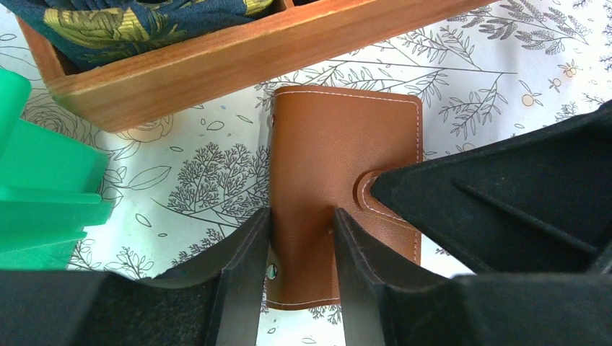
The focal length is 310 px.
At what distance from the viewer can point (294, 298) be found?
0.146 m

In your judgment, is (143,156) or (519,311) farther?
(143,156)

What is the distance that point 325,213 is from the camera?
5.85 inches

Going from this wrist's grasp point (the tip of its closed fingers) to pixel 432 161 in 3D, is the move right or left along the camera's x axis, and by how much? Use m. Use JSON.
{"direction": "right", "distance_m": 0.054}

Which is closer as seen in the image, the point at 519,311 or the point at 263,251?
the point at 519,311

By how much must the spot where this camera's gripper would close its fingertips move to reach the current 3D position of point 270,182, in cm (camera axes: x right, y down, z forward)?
(-1.5, -1.6, 0.0)

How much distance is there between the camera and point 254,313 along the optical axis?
10.4 centimetres

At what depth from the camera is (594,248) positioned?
8.7 cm

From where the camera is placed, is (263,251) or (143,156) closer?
(263,251)

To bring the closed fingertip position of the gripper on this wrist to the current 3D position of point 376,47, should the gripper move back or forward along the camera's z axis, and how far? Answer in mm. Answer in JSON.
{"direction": "forward", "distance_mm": 30}

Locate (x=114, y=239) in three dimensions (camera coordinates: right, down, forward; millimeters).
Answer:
(-89, 29, 143)

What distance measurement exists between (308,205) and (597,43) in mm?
234

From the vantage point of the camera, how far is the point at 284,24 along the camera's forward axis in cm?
11.8

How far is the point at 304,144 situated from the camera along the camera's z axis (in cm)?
14.7

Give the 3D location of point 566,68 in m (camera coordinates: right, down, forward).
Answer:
(0.173, -0.072, 0.205)

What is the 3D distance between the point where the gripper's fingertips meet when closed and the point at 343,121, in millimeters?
49

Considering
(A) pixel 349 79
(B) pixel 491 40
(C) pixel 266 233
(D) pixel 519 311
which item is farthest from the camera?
(B) pixel 491 40

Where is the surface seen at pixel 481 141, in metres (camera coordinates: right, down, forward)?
(0.105, -0.021, 0.186)

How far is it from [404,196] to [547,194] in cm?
4.9

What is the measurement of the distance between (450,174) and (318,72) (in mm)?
90

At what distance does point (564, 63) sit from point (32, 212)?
29.0 cm

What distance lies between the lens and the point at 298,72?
0.551 ft

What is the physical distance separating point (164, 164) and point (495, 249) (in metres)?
0.145

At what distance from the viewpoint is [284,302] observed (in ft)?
0.476

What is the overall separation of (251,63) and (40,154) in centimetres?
8.2

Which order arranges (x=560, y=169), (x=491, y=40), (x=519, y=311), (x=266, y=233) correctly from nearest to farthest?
1. (x=519, y=311)
2. (x=560, y=169)
3. (x=266, y=233)
4. (x=491, y=40)

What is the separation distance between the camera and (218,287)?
64mm
